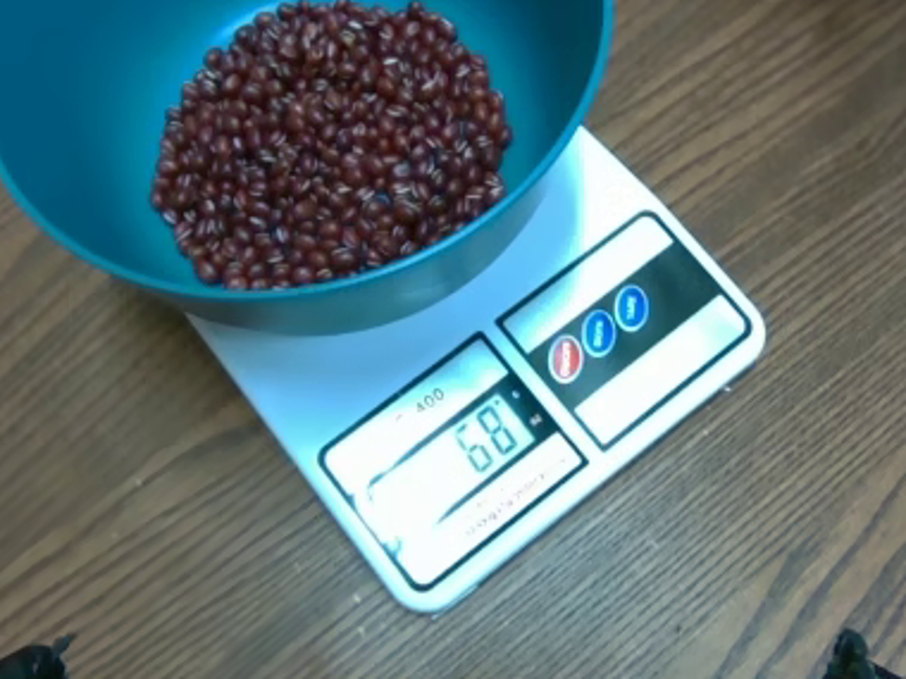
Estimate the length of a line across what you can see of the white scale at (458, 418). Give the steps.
Physical span ≈ 15.1 cm
Edges: (305, 476), (661, 207)
Span in pixels = √((661 − 305)² + (476 − 207)²) = 446 px
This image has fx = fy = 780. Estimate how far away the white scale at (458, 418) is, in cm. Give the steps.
Depth = focal length × physical span / span in pixels = 780 × 15.1 / 446 = 26.4 cm
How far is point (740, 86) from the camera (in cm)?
30.5
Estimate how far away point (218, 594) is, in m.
0.255
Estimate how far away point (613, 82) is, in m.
0.310
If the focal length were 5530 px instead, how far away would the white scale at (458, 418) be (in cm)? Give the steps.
Depth = focal length × physical span / span in pixels = 5530 × 15.1 / 446 = 187.2 cm
